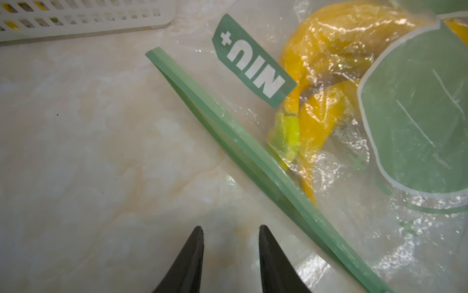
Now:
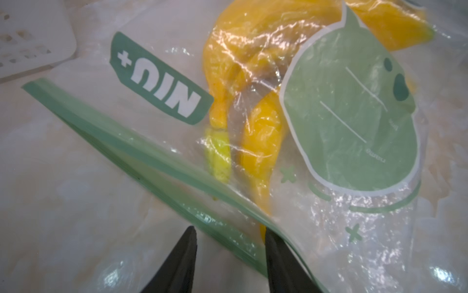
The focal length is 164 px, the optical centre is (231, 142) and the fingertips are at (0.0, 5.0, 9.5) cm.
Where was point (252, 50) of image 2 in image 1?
[341, 44]
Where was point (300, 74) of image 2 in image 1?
[383, 70]
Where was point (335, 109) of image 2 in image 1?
[410, 110]
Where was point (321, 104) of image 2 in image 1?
[397, 103]
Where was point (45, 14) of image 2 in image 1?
out of view
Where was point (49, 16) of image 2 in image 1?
out of view
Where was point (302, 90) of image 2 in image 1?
[381, 86]
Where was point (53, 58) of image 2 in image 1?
[157, 22]
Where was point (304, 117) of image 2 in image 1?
[378, 113]
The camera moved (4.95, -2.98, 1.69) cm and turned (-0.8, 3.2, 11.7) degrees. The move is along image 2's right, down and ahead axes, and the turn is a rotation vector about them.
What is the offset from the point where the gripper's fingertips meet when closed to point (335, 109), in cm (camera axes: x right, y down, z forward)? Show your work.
Same point in image 1: (410, 110)
Lens distortion: small
Without the rotation = (410, 110) rotated by (0.8, -3.2, -11.7) degrees = (382, 76)
Shift in x = 382 − 335 = 47 px
Pixels from centre = 382 − 231 = 151 px
Depth = (focal length × move right − pixels from centre × move ahead) / shift = (164 × 4.95 − 151 × 1.69) / 47 = (811.8 − 255.19) / 47 = 556.61 / 47 = 11.8 cm
Right of the camera ≈ 7.4 cm
Down from the camera ≈ -2.2 cm
Offset = (right, down, depth) − fingertips = (7.4, -2.2, 11.8) − (0.0, 5.0, 9.5) = (7.4, -7.2, 2.3) cm
Between the fingers? no
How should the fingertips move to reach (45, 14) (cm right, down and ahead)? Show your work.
Same point in image 1: out of view, so can't triangulate
Depth by eye ≈ 12.4 cm
Right of the camera ≈ -14.1 cm
Down from the camera ≈ -9.1 cm
Offset = (right, down, depth) − fingertips = (-14.1, -9.1, 12.4) − (0.0, 5.0, 9.5) = (-14.1, -14.1, 2.9) cm
Between the fingers? no
